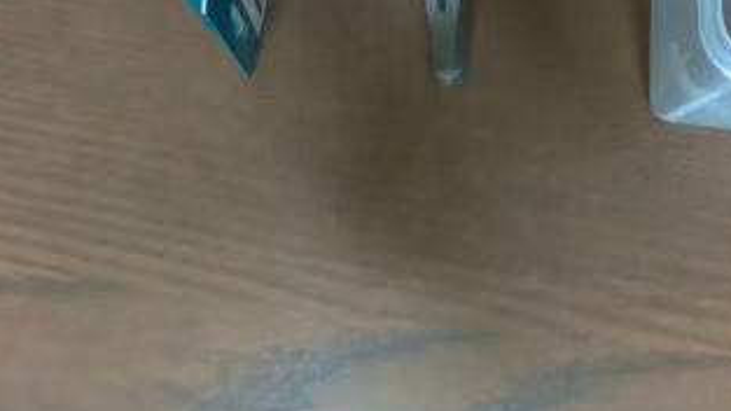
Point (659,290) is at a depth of 11.6 inches.
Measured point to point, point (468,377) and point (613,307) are 2.5 inches apart.
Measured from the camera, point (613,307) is 11.6 inches away.
